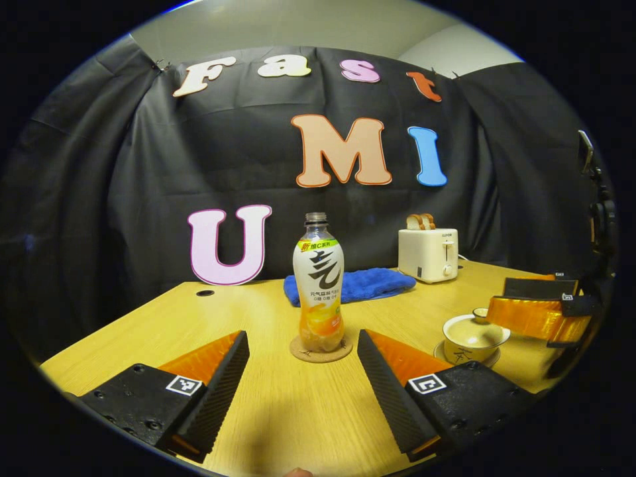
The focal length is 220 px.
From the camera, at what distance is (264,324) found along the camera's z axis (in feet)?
1.120

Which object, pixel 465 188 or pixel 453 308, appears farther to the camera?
pixel 465 188

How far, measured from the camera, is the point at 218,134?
600 millimetres

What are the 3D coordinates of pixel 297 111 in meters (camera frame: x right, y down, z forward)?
(-0.065, -0.534, 0.652)

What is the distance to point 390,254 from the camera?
74.8 cm

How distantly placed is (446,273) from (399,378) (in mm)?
504

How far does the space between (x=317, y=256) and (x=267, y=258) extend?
48.1 centimetres

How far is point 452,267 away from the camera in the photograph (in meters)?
0.485

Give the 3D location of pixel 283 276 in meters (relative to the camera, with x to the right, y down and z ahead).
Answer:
(-0.112, 0.143, 0.681)

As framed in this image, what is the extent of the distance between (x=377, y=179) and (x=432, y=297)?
0.482 metres

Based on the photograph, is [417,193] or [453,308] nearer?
[453,308]

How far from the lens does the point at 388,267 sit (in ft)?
2.470

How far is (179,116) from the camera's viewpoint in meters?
0.550

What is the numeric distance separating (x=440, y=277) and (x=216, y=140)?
33.39 inches

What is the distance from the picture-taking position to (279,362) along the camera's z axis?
225 millimetres

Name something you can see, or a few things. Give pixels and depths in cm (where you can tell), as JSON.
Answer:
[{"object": "water bottle", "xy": [318, 285]}, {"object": "coaster", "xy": [320, 350], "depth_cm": 24.1}]

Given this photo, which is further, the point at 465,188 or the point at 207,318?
the point at 465,188

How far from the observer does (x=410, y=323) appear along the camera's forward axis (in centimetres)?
30.9
